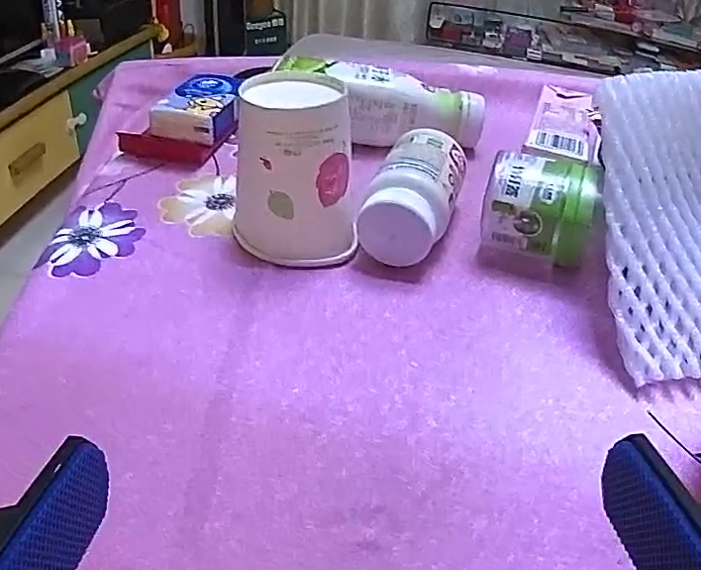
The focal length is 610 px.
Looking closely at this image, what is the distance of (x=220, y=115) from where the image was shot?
1.303 ft

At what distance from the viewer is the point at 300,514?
19.5 cm

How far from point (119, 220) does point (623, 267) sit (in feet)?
0.881

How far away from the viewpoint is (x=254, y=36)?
8.193 ft

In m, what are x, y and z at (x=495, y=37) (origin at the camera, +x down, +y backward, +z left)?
(-1.045, -2.375, -0.615)

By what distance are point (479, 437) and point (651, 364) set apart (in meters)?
0.090

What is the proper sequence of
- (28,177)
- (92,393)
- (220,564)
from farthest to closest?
(28,177) > (92,393) > (220,564)

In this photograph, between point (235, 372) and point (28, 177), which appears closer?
point (235, 372)

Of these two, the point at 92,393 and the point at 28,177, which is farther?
the point at 28,177

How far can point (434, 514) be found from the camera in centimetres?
19.7

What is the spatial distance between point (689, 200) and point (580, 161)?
0.067m

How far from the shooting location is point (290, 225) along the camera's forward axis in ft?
0.965

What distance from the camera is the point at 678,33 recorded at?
2215 millimetres

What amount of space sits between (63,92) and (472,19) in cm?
172.2

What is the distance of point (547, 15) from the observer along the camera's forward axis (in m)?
2.486

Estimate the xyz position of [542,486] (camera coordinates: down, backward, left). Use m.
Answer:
(0.073, -0.205, -0.070)

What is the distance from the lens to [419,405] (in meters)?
0.235

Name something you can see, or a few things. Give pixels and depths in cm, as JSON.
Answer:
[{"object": "green-lidded can", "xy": [542, 211], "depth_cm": 29.5}, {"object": "pink tablecloth", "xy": [334, 469], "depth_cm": 21.1}, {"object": "bigger bottle", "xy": [393, 102], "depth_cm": 39.0}]
